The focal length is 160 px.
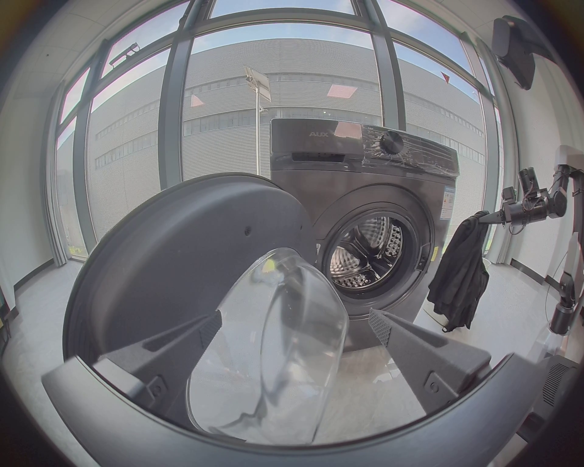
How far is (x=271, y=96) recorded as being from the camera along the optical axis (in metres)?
0.838

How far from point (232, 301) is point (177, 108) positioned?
4.436 feet

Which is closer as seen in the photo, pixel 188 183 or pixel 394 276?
pixel 188 183

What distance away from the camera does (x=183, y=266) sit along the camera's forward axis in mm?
83

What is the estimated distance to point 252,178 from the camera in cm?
15.9

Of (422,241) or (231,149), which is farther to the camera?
(231,149)

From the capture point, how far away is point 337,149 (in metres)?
0.329

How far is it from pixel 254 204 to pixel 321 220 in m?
0.282

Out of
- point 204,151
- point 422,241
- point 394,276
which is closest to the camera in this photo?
point 422,241

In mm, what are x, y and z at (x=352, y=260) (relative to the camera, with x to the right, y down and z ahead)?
(310, 140, 771)

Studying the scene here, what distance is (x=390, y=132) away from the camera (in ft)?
1.025

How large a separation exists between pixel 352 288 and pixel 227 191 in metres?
0.567

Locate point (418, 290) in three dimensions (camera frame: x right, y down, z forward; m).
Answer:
(0.486, 0.220, 0.485)

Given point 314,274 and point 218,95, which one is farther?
point 218,95

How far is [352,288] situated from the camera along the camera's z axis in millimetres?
550

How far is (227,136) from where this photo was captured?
90.7 centimetres

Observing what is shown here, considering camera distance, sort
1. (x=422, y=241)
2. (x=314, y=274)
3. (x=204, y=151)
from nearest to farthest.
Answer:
(x=314, y=274) < (x=422, y=241) < (x=204, y=151)

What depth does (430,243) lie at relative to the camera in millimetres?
428

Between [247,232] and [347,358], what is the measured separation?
752 mm

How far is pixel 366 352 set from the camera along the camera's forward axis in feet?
1.888

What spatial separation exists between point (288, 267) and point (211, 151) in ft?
3.551

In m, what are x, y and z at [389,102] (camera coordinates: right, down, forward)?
(0.658, -0.879, 0.759)

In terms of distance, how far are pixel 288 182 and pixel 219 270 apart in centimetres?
29.5
